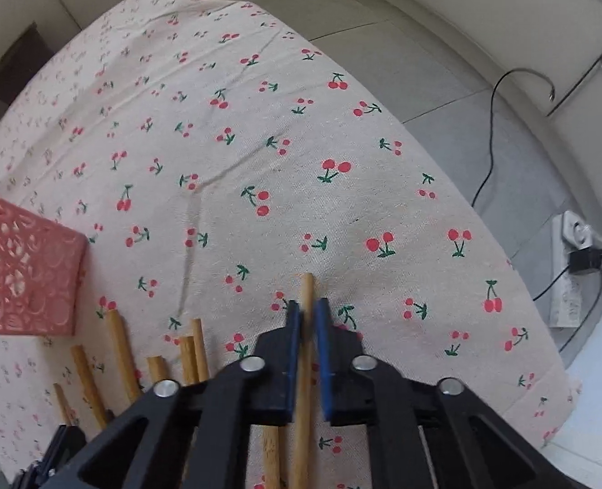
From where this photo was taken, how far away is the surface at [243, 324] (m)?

Estimated at 0.126m.

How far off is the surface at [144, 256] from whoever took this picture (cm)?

Looks like 13.7cm.

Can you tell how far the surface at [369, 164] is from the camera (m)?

Roughly 0.139m.

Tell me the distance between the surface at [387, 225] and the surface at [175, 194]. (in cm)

Roughly 11.4cm.

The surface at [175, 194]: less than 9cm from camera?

No

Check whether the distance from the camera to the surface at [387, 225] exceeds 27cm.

No

